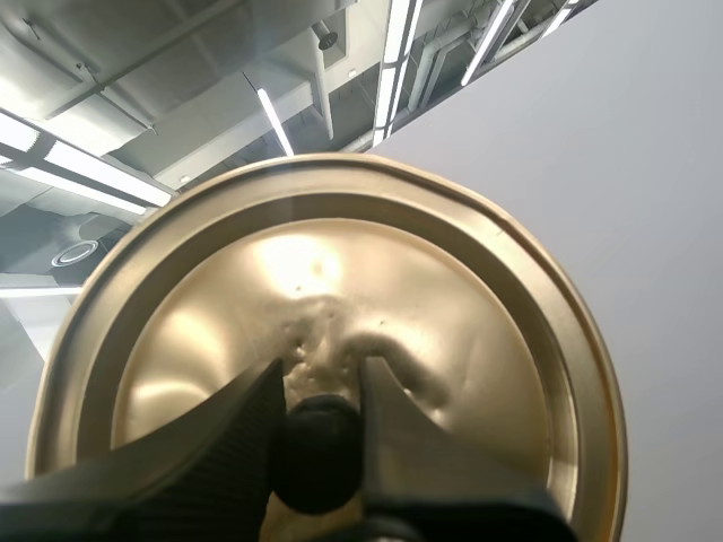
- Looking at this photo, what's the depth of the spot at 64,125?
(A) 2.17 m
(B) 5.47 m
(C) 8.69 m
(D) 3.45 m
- A
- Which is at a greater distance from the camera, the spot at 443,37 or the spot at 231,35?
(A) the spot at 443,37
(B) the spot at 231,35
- A
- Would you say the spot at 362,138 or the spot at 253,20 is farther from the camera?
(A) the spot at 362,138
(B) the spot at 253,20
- A
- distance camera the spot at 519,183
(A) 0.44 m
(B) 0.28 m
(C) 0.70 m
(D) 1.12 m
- A
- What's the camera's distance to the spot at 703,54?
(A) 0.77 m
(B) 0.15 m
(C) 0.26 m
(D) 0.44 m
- D
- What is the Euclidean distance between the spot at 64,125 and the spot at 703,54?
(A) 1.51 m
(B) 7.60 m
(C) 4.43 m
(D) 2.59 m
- D
